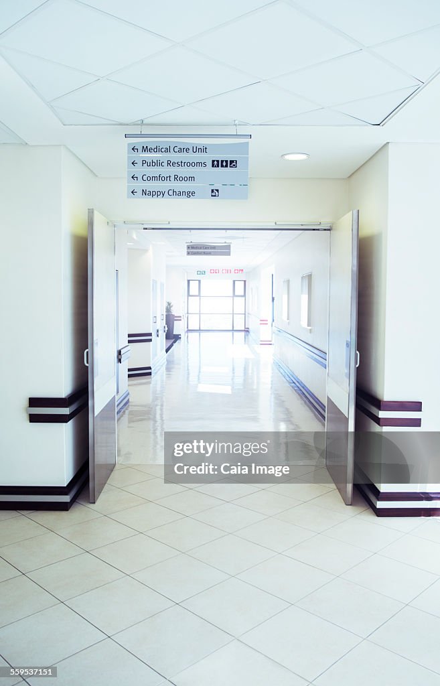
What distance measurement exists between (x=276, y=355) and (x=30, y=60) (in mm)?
12616

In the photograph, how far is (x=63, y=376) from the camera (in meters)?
4.48

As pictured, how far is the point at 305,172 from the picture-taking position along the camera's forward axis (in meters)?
5.17

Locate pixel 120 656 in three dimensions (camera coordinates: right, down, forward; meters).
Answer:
(-0.47, 1.49, 2.62)

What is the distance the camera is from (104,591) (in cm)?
321

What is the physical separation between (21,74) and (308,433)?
5327mm

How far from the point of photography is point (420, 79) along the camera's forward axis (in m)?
3.06

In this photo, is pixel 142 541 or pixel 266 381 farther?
pixel 266 381

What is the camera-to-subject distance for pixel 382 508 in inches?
171

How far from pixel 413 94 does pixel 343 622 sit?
3.04 metres

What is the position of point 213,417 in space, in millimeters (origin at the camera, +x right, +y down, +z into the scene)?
(-85, 1057, 7770)

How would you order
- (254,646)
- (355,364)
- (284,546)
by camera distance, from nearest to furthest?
1. (254,646)
2. (284,546)
3. (355,364)

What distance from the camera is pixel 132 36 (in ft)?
8.56

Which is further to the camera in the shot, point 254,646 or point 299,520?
point 299,520

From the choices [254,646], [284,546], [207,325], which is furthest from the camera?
[207,325]

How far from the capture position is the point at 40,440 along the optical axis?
4496 millimetres

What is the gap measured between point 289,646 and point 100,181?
4381 millimetres

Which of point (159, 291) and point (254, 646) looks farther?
point (159, 291)

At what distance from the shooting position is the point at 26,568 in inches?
137

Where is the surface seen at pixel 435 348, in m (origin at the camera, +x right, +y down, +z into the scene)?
(1.72, 0.05, 4.38)

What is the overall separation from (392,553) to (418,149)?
9.83ft

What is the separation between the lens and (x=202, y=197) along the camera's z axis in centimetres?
398

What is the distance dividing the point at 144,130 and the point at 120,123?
0.65 ft
